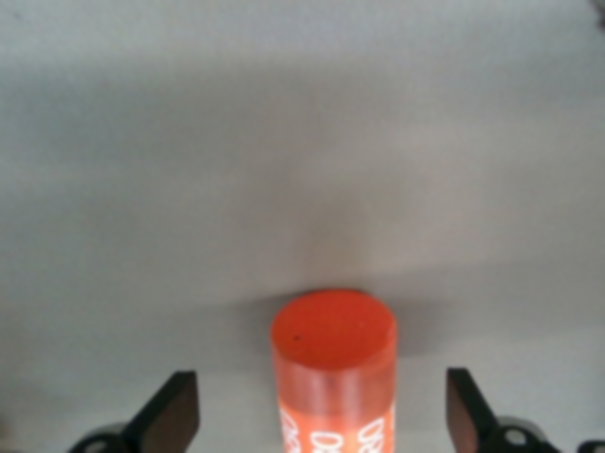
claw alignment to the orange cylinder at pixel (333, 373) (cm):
0.5 to the right and 1.3 up
